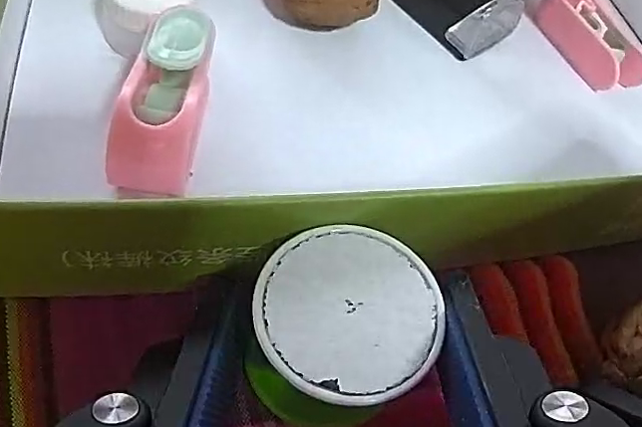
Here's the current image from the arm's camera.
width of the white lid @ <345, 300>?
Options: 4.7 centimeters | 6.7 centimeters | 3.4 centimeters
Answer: 3.4 centimeters
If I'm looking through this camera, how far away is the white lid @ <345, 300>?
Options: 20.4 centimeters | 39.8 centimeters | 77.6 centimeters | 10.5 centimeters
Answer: 10.5 centimeters
